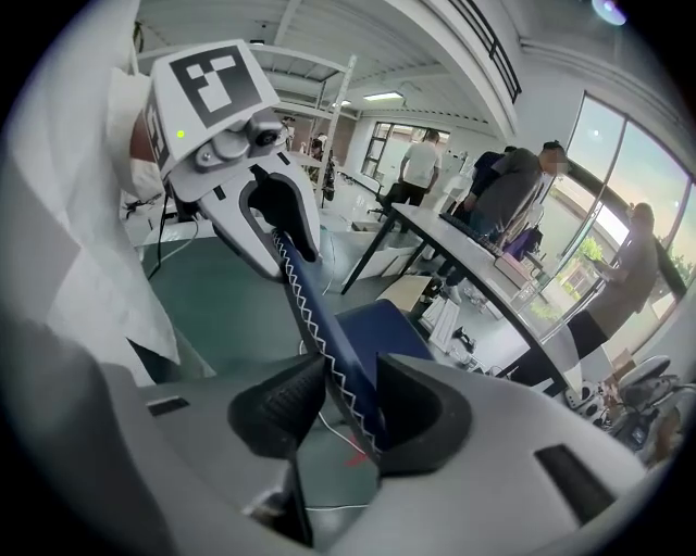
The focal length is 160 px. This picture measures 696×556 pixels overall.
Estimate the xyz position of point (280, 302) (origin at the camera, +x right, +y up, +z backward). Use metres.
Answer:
(-0.477, -0.205, -1.081)

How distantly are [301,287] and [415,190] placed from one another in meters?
3.199

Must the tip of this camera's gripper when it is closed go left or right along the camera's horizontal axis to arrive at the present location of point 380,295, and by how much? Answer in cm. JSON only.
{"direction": "right", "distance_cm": 27.3}

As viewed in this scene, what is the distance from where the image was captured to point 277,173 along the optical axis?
13.1cm

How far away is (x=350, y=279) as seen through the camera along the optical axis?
3.844 ft

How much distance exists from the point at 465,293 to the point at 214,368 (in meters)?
2.546

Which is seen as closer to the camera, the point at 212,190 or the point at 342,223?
the point at 212,190

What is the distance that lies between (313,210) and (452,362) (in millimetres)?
1433

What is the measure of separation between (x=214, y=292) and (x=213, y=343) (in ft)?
1.264

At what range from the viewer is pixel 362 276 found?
145.7 cm

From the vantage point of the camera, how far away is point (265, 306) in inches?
40.52

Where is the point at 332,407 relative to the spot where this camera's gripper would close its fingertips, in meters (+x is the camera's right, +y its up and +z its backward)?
(-0.082, -0.666, -0.623)

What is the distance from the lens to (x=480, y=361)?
44.38 inches

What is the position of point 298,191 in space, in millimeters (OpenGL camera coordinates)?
(-48, 78, -144)

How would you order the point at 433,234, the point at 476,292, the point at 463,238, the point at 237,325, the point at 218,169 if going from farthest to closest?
the point at 476,292 → the point at 237,325 → the point at 463,238 → the point at 433,234 → the point at 218,169

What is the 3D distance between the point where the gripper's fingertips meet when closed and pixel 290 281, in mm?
72

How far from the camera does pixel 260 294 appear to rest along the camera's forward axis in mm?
1080

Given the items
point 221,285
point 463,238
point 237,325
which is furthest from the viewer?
point 221,285

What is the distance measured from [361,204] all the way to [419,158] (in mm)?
1912

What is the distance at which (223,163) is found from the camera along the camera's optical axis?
0.306 ft

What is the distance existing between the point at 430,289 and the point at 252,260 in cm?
154.8

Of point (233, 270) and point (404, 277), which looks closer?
point (233, 270)

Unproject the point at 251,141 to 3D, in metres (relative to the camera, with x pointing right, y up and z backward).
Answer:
(-0.076, 0.103, -0.097)

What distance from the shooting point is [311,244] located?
0.529 feet

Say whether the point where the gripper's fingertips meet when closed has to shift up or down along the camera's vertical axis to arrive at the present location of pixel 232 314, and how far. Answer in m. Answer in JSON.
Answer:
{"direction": "down", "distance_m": 0.217}

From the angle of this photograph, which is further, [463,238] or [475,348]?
[475,348]

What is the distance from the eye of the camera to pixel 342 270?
4.901 feet
